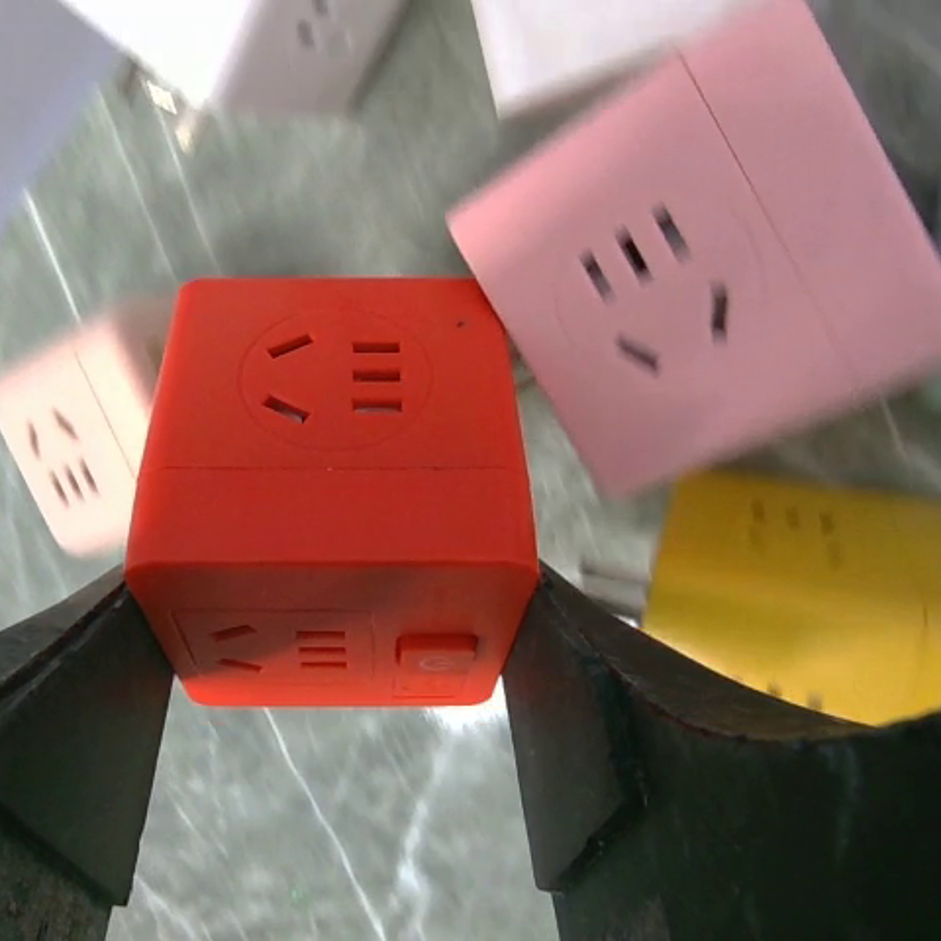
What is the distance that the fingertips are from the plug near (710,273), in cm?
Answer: ~8.2 cm.
